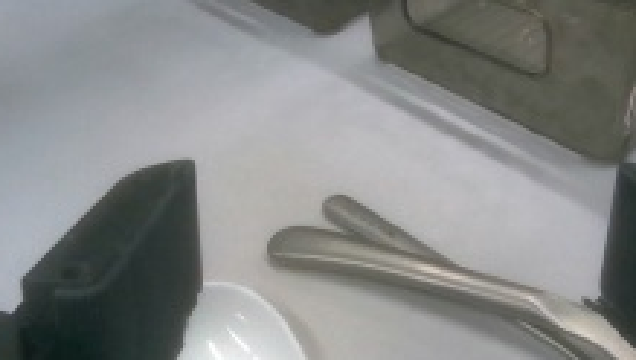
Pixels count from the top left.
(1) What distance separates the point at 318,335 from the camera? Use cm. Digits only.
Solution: 22.5
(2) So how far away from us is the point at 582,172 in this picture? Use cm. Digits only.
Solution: 26.1
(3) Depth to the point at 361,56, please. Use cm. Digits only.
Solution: 35.6
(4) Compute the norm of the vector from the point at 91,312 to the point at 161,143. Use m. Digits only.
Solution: 0.265
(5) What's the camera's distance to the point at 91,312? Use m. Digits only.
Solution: 0.067
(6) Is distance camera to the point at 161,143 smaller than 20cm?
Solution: no
